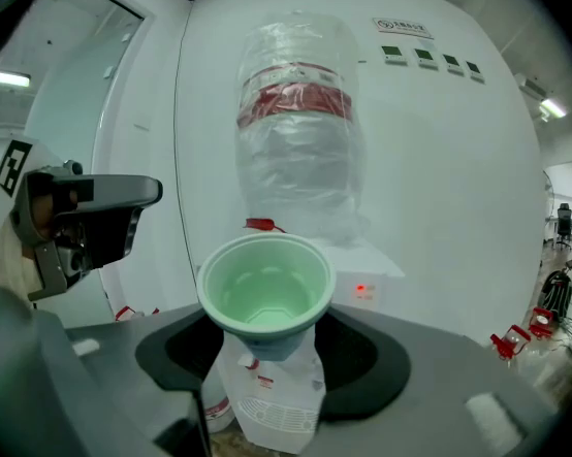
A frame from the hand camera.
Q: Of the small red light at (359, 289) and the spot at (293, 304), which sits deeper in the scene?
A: The small red light at (359, 289), by depth.
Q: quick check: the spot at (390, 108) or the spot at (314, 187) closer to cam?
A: Looks like the spot at (314, 187).
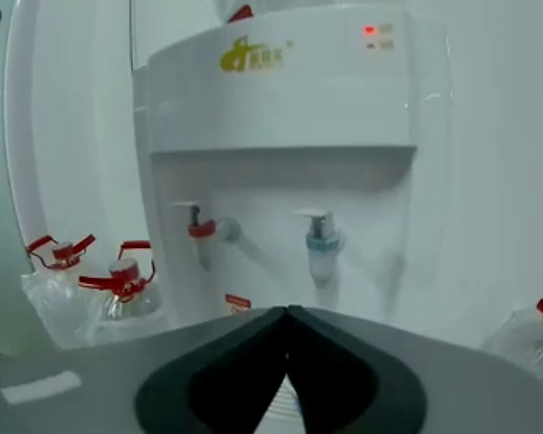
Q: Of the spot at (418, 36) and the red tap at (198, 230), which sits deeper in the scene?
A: The red tap at (198, 230), by depth.
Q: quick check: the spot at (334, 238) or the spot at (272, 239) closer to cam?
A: Looks like the spot at (334, 238).
